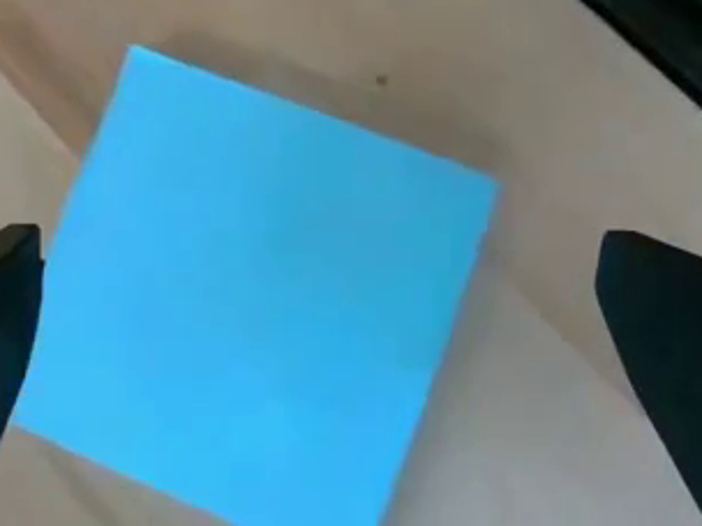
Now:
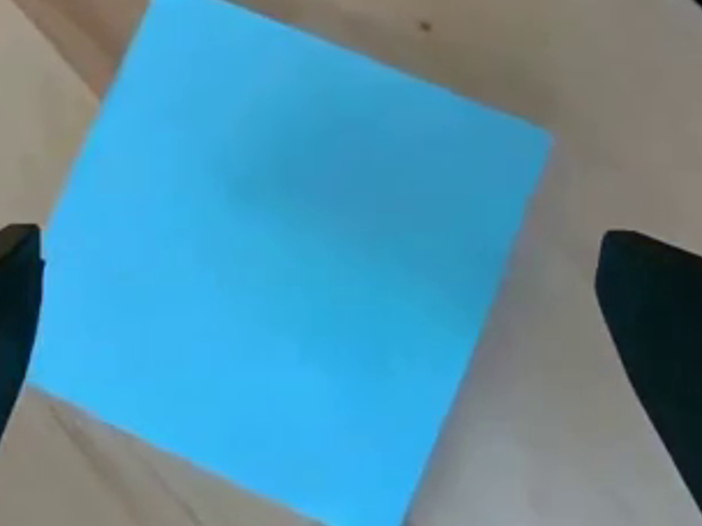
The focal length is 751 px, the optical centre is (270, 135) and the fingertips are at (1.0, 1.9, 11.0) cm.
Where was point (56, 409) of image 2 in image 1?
[51, 454]
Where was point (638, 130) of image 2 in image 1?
[582, 170]
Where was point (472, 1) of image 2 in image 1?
[424, 55]
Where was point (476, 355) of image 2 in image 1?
[435, 385]
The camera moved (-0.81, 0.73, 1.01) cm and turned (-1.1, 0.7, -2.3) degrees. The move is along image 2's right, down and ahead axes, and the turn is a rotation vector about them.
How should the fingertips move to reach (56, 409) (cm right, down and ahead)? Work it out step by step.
In image 1: (51, 454)
Lens distortion: small
Corrected for the turn = (51, 454) rotated by (1.1, -0.7, 2.3) degrees = (30, 429)
Disparity in x = 30 - 56 = -26 px
Pixels from centre = 30 - 270 = -240 px
Depth = (focal length * move right - pixels from centre * move ahead) / disparity = (751 * (-0.81) - (-240) * 1.01) / (-26) = (-608.31 - (-242.4)) / (-26) = -365.91 / (-26) = 14.1 cm
Right of the camera = (x - centre x) * depth / focal length = (56 - 270) * 14.1 / 751 = -4.0 cm
Down from the camera = (y - centre y) * depth / focal length = (409 - 135) * 14.1 / 751 = 5.1 cm
From the fingertips = (right, down, depth) - fingertips = (-4.0, 5.1, 14.1) - (1.0, 1.9, 11.0) = (-5.0, 3.2, 3.1) cm
If I closed now, would that point be between the fingertips? no
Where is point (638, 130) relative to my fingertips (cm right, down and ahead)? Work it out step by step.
In image 1: (582, 170)
Lens distortion: small
Corrected for the turn = (582, 170) rotated by (1.1, -0.7, 2.3) degrees = (570, 168)
Disparity in x = 570 - 638 = -68 px
Pixels from centre = 570 - 270 = 300 px
Depth = (focal length * move right - pixels from centre * move ahead) / disparity = (751 * (-0.81) - 300 * 1.01) / (-68) = (-608.31 - 303) / (-68) = -911.31 / (-68) = 13.4 cm
Right of the camera = (x - centre x) * depth / focal length = (638 - 270) * 13.4 / 751 = 6.6 cm
Down from the camera = (y - centre y) * depth / focal length = (130 - 135) * 13.4 / 751 = -0.1 cm
From the fingertips = (right, down, depth) - fingertips = (6.6, -0.1, 13.4) - (1.0, 1.9, 11.0) = (5.6, -2.0, 2.4) cm
If I closed now, would that point be between the fingertips? no
